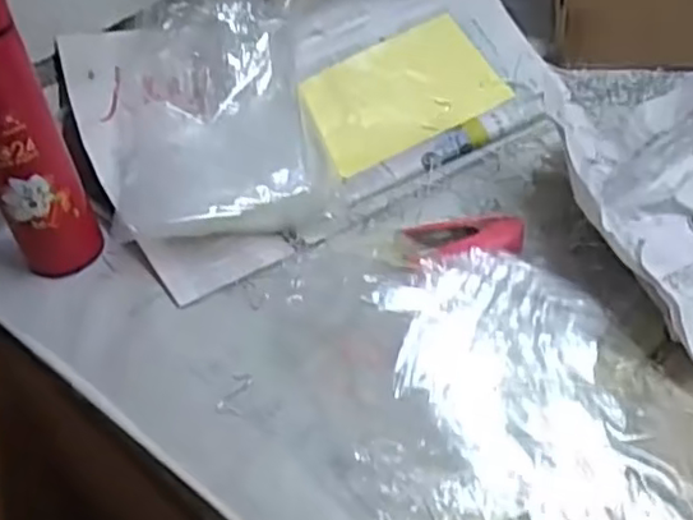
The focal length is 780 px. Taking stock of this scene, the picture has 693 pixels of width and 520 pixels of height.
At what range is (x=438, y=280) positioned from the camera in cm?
58.3

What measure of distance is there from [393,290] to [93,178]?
0.295 m

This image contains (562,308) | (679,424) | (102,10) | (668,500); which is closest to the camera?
(668,500)

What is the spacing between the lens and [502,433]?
1.596ft

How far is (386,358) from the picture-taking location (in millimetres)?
545

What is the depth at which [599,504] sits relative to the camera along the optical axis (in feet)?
1.469

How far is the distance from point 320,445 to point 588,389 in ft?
0.577

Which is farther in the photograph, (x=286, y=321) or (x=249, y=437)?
(x=286, y=321)

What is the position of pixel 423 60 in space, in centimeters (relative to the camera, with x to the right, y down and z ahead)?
(7.5, -19.4, 77.9)

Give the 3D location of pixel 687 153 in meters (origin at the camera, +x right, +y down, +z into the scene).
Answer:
(0.248, -0.076, 0.575)

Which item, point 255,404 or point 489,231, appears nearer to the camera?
point 255,404

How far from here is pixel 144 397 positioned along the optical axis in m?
0.540

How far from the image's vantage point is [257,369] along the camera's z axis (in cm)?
54.7

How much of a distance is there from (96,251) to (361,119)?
273 mm

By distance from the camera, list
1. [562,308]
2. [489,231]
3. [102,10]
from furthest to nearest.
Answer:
[102,10] → [489,231] → [562,308]

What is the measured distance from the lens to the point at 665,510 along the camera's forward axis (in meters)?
0.440

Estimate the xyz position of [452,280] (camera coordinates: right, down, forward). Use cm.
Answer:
(7.9, 1.6, 58.2)

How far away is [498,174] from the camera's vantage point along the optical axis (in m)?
0.714

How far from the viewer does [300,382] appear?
53.5 centimetres

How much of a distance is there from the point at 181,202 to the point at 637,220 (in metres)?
0.354

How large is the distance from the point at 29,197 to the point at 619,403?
45.2cm

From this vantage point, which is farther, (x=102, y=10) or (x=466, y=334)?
(x=102, y=10)

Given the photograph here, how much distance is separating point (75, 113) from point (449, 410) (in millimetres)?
430
